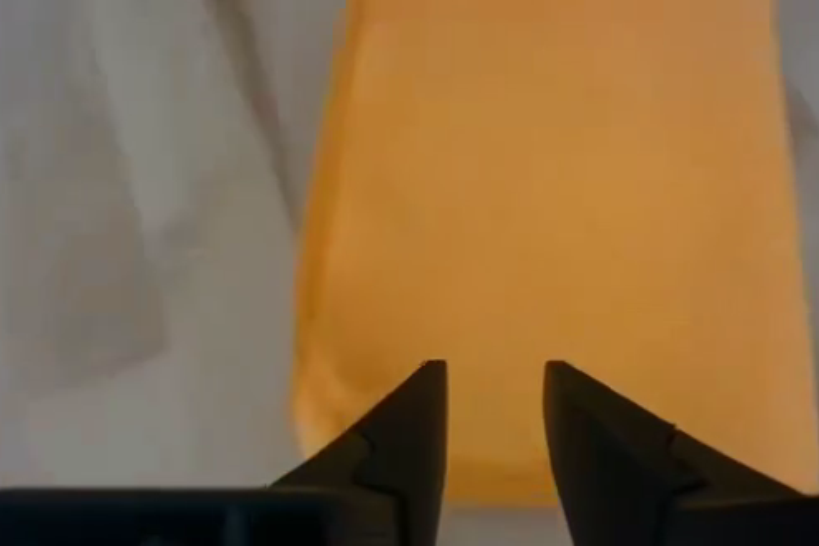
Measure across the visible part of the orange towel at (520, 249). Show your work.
Actual span: about 16.3 cm
Edges: (305, 249), (798, 249)
Apparent span = 798 - 305 = 493 px
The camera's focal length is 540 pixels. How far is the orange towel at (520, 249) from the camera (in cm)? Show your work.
Depth = focal length * actual span / apparent span = 540 * 16.3 / 493 = 17.9 cm
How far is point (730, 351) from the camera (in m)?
0.167
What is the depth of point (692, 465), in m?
0.065
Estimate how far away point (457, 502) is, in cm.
15.4
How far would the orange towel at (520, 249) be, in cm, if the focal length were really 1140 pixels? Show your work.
Depth = focal length * actual span / apparent span = 1140 * 16.3 / 493 = 37.7 cm
